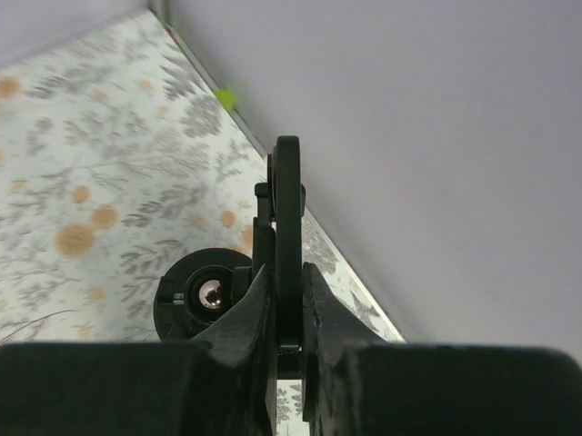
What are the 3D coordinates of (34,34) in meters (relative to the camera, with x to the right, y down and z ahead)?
(-0.317, -0.226, 0.484)

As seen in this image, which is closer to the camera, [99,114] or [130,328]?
[130,328]

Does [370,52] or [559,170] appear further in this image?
[370,52]

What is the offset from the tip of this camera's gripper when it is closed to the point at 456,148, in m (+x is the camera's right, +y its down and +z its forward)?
(0.127, -0.073, 0.150)

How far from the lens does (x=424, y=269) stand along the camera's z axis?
0.422m

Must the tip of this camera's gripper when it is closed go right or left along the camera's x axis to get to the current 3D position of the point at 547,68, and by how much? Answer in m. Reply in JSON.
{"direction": "right", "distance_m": 0.143}

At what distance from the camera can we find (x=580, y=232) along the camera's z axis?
0.256m

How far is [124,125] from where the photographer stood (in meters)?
0.496

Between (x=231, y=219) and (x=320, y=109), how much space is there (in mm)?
176

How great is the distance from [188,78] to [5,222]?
28.4 centimetres

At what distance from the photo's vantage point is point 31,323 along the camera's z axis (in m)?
0.413

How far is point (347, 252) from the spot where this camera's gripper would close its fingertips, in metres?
0.381

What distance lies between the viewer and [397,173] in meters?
0.369

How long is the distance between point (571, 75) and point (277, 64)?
28.9 centimetres

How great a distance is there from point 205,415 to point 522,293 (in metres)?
0.362

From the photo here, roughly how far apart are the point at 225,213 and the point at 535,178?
339mm

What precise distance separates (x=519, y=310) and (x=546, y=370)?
14.34 inches

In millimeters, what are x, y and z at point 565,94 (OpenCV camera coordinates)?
(153, -69, 217)

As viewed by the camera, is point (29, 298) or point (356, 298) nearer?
point (29, 298)

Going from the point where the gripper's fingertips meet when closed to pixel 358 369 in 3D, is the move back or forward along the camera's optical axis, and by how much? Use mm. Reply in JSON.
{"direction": "back", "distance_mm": 117}

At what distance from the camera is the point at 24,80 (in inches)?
19.05

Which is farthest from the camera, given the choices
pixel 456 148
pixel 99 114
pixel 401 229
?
pixel 99 114

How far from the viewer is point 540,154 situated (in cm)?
24.8

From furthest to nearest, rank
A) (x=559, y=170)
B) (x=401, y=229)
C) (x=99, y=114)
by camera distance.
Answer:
(x=99, y=114) > (x=401, y=229) > (x=559, y=170)

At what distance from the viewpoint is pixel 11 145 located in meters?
0.459

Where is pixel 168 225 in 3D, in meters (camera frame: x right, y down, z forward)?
(-0.147, 0.009, 0.474)

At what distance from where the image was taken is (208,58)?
54.8cm
